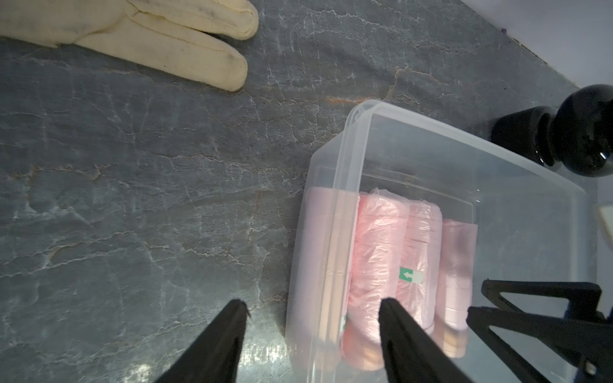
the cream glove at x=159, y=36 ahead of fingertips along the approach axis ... 4.7in
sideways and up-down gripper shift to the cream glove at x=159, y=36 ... Left by 4.2in, then up by 4.3in
